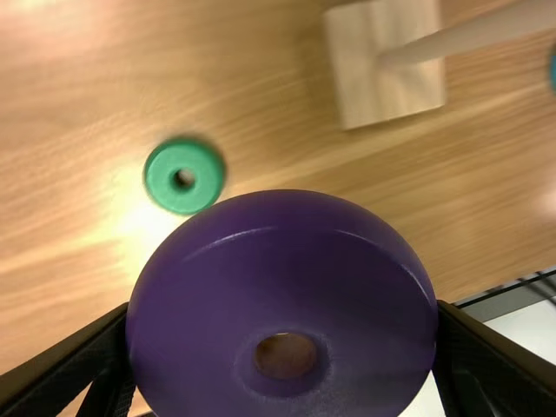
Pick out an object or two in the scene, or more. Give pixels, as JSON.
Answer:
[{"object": "purple ring", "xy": [287, 243]}]

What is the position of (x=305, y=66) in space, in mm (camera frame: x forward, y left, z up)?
(259, -19, 107)

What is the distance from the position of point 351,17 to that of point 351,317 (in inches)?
9.04

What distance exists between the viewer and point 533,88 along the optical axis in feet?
0.97

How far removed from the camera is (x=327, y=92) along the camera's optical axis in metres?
0.27

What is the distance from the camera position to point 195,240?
6.9 centimetres

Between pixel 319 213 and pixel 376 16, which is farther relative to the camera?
pixel 376 16

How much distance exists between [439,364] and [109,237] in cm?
25.7

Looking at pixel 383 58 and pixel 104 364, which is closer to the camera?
pixel 104 364

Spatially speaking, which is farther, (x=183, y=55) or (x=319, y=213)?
(x=183, y=55)

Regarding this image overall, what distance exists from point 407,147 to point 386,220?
66 millimetres

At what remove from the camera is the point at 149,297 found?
7.0 cm

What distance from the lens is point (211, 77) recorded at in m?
0.25

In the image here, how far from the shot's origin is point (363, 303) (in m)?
0.07

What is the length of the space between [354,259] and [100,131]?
24.1 centimetres

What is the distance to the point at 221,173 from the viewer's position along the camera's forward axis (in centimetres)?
25.4

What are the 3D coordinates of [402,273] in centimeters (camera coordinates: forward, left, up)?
(7.1, -2.5, -1.4)

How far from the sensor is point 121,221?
26.8 cm
